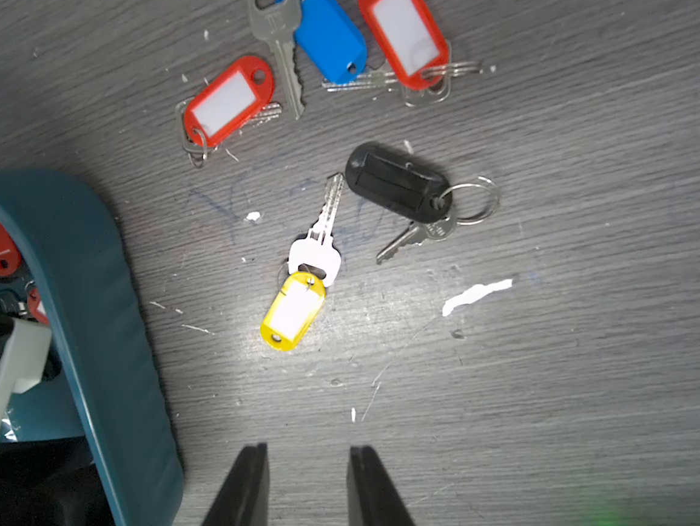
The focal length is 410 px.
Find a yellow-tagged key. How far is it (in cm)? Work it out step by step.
Location: (298, 301)
Edge pixels: (274, 299), (311, 322)
Size in pixels = √((311 - 274)² + (322 - 299)²) = 44 px
Physical size ≈ 2.3 cm
Depth = focal length × physical size / size in pixels = 410 × 2.3 / 44 = 21.4 cm
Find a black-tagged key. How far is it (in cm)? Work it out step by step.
Location: (387, 177)
Edge pixels: (349, 158), (449, 206)
Size in pixels = √((449 - 349)² + (206 - 158)²) = 111 px
Physical size ≈ 4.9 cm
Depth = focal length × physical size / size in pixels = 410 × 4.9 / 111 = 18.1 cm
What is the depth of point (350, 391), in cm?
22.3
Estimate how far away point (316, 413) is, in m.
0.23
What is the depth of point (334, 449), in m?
0.24
